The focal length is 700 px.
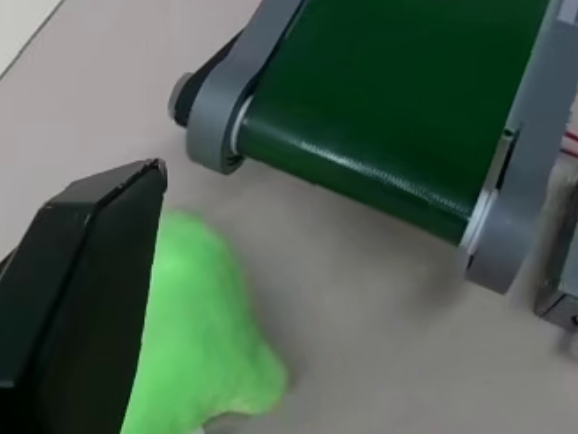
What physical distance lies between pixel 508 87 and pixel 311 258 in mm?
98

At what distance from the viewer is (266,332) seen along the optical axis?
25.6 centimetres

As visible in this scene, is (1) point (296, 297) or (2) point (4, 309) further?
(1) point (296, 297)

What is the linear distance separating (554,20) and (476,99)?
4.2 centimetres

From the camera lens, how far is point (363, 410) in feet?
0.803

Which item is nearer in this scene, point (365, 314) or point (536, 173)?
point (536, 173)

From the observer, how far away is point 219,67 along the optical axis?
0.715ft

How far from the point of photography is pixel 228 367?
215 mm

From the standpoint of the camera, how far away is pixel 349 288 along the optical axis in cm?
26.2

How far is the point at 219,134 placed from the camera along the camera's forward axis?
217mm

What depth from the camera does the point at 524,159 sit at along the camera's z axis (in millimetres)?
202

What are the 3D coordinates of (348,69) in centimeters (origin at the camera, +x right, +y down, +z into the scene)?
(1.9, -4.7, 21.9)

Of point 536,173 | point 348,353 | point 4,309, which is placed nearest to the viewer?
point 4,309

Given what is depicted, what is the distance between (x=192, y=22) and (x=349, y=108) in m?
0.131

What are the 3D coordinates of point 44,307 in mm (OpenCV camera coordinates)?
(-23, 8, 66)

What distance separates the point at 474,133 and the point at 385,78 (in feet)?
0.109

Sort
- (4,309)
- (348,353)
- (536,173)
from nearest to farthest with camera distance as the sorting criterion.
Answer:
1. (4,309)
2. (536,173)
3. (348,353)

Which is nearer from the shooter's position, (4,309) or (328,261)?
(4,309)

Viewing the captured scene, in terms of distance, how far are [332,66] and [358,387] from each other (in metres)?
0.111

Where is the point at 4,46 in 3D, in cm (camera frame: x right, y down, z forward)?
(-13.0, -7.8, 31.4)

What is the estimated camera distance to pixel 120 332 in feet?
0.278

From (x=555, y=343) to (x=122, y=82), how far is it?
0.674 ft

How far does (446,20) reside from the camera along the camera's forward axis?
224 millimetres
